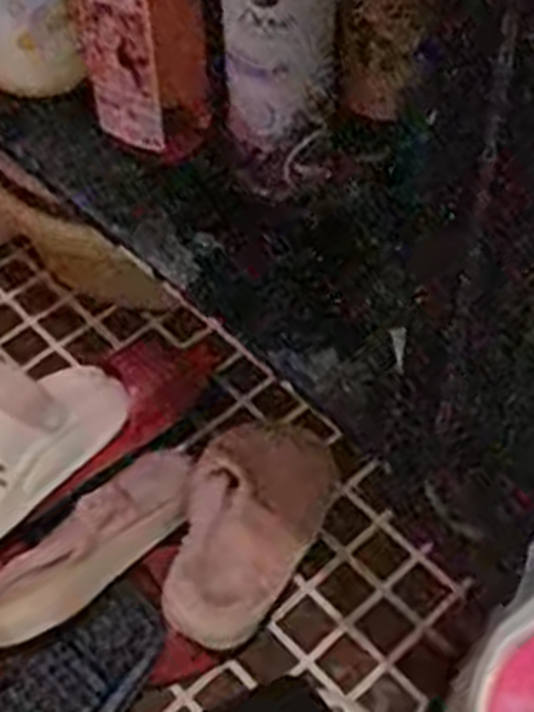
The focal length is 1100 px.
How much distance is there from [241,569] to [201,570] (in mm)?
30

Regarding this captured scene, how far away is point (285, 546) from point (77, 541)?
16.2 cm

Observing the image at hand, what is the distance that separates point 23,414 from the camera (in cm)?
85.6

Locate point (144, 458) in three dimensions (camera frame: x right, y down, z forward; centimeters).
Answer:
(-10.0, 8.3, 90.6)

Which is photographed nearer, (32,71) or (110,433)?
(32,71)

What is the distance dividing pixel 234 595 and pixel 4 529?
0.18 m

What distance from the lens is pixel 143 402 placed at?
3.076 feet

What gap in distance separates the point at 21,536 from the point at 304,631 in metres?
0.24

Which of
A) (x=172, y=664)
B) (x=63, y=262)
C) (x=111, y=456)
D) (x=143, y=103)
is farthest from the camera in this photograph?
(x=63, y=262)

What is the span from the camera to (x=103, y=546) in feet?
2.66

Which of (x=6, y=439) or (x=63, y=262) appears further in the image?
(x=63, y=262)

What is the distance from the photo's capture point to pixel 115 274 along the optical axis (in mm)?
1074

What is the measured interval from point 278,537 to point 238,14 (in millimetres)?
434

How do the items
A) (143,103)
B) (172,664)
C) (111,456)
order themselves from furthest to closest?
(111,456) > (172,664) > (143,103)

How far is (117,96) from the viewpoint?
0.66 metres

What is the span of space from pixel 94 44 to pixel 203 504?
0.38 m

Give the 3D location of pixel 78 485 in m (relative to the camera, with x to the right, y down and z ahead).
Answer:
(-0.150, 0.103, 0.886)

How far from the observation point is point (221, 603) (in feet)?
2.65

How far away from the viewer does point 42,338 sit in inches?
42.64

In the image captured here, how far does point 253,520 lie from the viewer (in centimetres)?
87.0

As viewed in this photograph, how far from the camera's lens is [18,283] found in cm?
107.3

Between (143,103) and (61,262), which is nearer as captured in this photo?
(143,103)

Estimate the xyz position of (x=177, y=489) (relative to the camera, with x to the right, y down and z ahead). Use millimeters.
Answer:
(-69, 103, 859)
